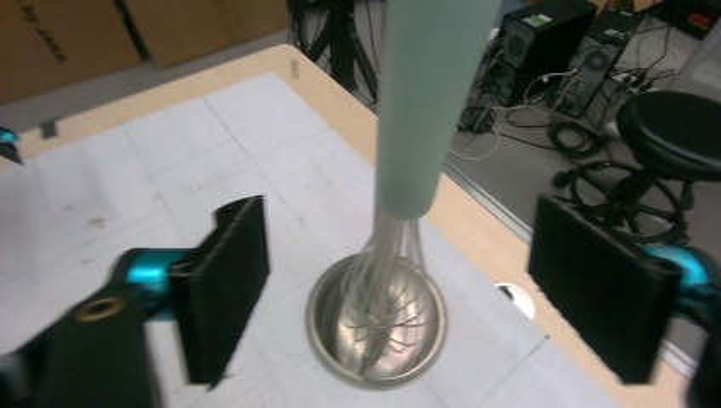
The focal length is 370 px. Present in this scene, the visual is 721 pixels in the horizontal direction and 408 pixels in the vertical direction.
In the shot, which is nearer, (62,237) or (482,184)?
(62,237)

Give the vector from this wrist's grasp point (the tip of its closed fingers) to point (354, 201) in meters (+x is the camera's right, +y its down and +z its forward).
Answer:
(-0.016, -0.009, 0.362)

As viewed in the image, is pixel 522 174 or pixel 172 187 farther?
pixel 522 174

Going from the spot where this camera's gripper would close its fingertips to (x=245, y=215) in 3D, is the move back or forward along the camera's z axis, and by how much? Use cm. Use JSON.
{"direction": "back", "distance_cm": 2.4}

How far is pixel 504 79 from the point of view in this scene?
1551 mm

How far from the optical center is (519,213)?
1.294m

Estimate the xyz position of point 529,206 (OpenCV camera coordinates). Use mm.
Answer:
(603, 11, 1310)

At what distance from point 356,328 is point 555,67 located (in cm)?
156.2

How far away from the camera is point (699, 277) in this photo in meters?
0.067

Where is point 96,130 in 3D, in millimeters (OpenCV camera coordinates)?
(-417, -116, 579)

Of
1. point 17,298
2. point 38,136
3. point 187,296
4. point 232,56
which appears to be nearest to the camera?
point 187,296

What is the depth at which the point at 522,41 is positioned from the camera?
1.386m

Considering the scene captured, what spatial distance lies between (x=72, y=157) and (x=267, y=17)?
65.94 inches

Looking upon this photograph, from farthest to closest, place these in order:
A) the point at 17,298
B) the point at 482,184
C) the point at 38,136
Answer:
1. the point at 482,184
2. the point at 38,136
3. the point at 17,298

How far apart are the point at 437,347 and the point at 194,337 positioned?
334mm

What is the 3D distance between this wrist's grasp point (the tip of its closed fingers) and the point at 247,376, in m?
0.302

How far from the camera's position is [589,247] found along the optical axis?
78mm

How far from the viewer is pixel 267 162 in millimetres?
519

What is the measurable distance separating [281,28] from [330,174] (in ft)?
5.936

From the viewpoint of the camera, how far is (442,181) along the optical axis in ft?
1.699

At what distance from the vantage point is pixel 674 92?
36.87 inches

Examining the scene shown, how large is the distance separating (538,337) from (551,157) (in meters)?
1.268

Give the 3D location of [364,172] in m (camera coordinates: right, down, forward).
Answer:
(0.006, -0.042, 0.506)

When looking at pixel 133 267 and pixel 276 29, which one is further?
pixel 276 29

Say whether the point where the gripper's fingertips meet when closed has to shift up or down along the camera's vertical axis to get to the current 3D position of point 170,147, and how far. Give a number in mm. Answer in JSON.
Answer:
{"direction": "up", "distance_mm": 89}

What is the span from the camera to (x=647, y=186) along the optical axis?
1.067m

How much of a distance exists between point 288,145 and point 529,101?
1.423m
